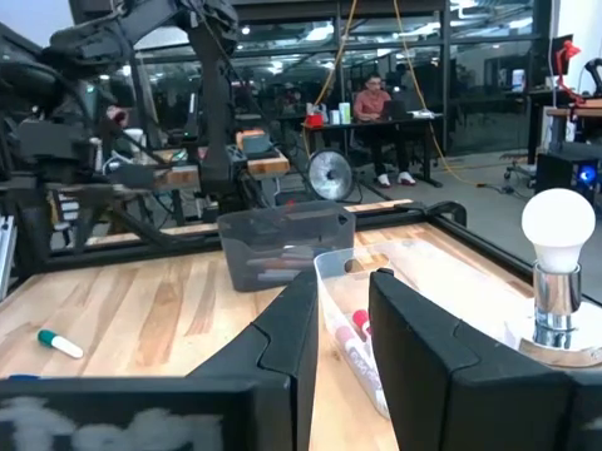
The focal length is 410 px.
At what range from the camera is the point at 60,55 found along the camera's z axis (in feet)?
1.44

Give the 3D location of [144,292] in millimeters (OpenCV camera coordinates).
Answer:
(-229, 98, 605)

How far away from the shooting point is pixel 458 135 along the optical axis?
4.35 metres

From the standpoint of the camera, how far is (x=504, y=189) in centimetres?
386.9

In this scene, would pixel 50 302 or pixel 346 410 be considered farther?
pixel 50 302

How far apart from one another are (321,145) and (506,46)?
231.4cm

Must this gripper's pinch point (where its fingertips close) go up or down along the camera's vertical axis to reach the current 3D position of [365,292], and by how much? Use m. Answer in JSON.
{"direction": "down", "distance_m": 0.071}

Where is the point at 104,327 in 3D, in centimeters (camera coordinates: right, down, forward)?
(-24.4, 12.7, 51.3)

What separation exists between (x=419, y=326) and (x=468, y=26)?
15.845ft

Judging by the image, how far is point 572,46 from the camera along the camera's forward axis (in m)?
3.16

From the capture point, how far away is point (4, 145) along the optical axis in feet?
2.09

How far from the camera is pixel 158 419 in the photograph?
0.04 m

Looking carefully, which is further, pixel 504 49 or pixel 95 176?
pixel 504 49

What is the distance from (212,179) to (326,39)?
3.59 metres

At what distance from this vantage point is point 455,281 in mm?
549

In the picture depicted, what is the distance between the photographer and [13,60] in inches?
15.74

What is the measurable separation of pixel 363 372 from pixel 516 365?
33.1cm

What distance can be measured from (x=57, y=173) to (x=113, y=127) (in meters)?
0.10

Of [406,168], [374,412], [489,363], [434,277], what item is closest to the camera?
[489,363]

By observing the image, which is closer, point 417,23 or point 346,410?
point 346,410

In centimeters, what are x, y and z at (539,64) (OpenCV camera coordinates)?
(242.1, -163.4, 402.1)

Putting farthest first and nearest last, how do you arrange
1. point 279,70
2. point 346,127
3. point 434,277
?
point 279,70
point 346,127
point 434,277

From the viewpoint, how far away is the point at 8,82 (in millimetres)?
403

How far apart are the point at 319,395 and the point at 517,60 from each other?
4794 mm

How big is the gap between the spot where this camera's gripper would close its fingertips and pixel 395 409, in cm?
3.3

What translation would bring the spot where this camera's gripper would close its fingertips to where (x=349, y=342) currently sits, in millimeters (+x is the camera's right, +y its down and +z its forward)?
(34, 98, 295)

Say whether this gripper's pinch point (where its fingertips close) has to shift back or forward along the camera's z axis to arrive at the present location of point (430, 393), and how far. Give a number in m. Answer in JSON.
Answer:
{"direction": "back", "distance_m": 0.043}
